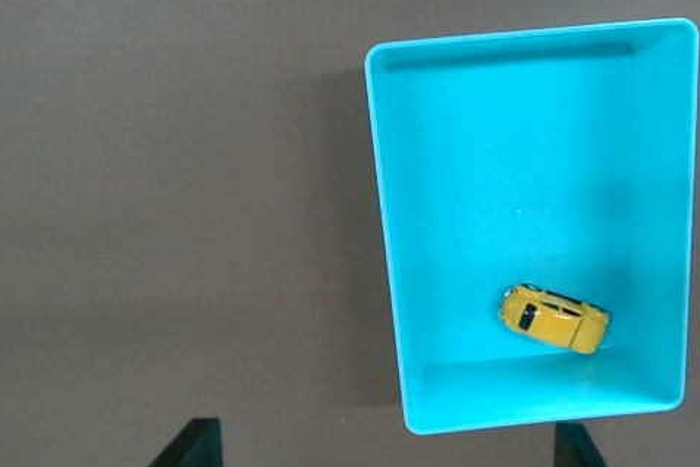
Quick one: is the yellow beetle car at (559, 320) under 2.7 centimetres wide? no
Report the depth value at the yellow beetle car at (559, 320). Answer in a sentence. In this image, the depth of the yellow beetle car at (559, 320) is roughly 53.3 centimetres.
How much does the yellow beetle car at (559, 320) measure along its longest side? Answer in a sentence. The length of the yellow beetle car at (559, 320) is about 10.3 centimetres.
